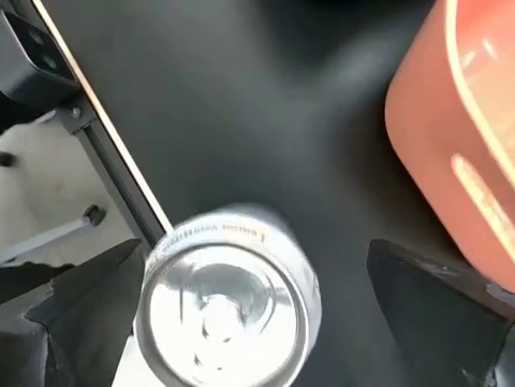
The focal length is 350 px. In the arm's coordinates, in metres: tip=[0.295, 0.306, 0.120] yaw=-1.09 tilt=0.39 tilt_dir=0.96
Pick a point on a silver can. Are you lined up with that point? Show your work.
Silver can: at (223, 306)
Going straight down, the gripper lands at: (255, 255)
Gap right in the picture ≈ -0.007 m
Gap up in the picture ≈ -0.012 m
Picture right, in the arm's axes = (cos(yaw), sin(yaw)) = (cos(-1.09), sin(-1.09)) = (0.462, -0.887)
Picture up, in the arm's axes = (-sin(yaw), cos(yaw)) = (0.887, 0.462)
Move = gap right × picture right + gap up × picture up = -0.007 × (0.462, -0.887) + (-0.012) × (0.887, 0.462) = (-0.014, 0.001) m
Target = tip + move = (0.295, 0.306) + (-0.014, 0.001) = (0.281, 0.307) m
Distance to move = √((-0.014)² + 0.001²) = 0.014 m
Lined up (within 0.02 m)? 0.014 < 0.02, so yes
